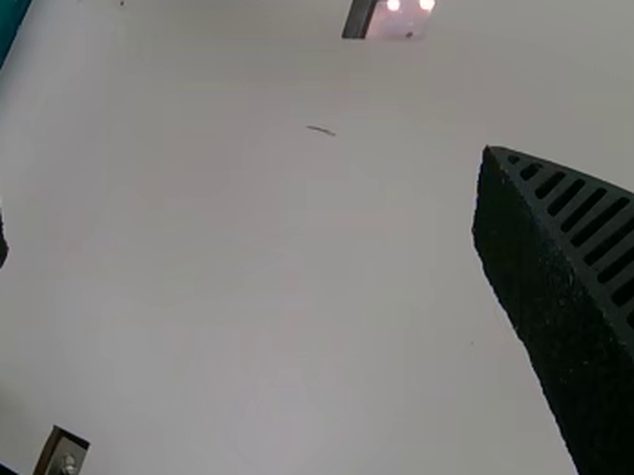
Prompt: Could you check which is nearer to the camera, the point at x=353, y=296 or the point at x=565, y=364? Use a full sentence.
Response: The point at x=353, y=296 and the point at x=565, y=364 differ in depth, and the closer of them is the point at x=565, y=364.

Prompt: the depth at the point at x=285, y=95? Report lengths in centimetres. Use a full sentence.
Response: In this image, the depth of the point at x=285, y=95 is roughly 50.1 cm.

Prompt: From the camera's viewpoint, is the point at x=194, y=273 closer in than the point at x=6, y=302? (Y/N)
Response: Y.

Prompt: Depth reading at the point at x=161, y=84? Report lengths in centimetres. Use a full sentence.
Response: Looking through the camera, the point at x=161, y=84 is about 56.3 cm away.

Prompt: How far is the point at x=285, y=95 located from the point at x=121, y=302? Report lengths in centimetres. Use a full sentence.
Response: The point at x=121, y=302 lies at a distance from the point at x=285, y=95 of about 18.9 cm.

